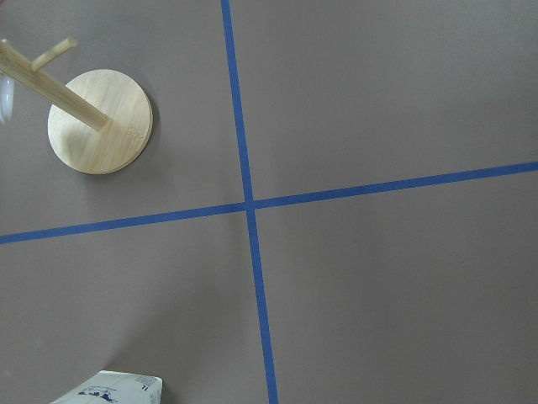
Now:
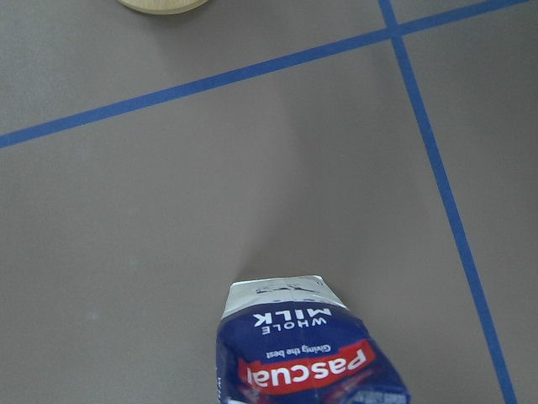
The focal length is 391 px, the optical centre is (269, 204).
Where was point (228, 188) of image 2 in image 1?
[111, 302]
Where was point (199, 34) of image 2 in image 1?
[113, 189]
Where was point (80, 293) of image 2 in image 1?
[2, 356]
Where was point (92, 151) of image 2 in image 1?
[29, 260]
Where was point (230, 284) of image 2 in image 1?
[99, 371]
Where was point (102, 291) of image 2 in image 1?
[16, 358]
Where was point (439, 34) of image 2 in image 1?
[282, 211]
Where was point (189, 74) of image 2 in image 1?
[101, 216]
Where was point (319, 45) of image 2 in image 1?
[194, 208]
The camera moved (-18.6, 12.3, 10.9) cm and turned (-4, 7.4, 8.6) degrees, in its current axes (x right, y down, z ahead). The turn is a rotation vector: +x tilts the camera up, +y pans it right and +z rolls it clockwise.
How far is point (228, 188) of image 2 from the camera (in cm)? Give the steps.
Same point in image 1: (111, 302)
Lens distortion: small
Corrected for the turn = (111, 302) rotated by (4, -7.4, -8.6) degrees = (68, 306)
Disparity in x = 68 - 228 = -160 px
Pixels from centre = 68 - 269 = -201 px
Depth = (focal length · move right - pixels from centre · move ahead) / disparity = (391 · (-18.6) - (-201) · 10.9) / (-160) = (-7272.6 - (-2190.9)) / (-160) = -5081.7 / (-160) = 31.8 cm
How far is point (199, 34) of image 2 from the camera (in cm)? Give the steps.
Same point in image 1: (113, 189)
Lens distortion: small
Corrected for the turn = (113, 189) rotated by (4, -7.4, -8.6) degrees = (48, 189)
Disparity in y = 189 - 34 = 155 px
Pixels from centre = 189 - 204 = -15 px
Depth = (focal length · move down - pixels from centre · move ahead) / disparity = (391 · 12.3 - (-15) · 10.9) / 155 = (4809.3 - (-163.5)) / 155 = 4972.8 / 155 = 32.1 cm
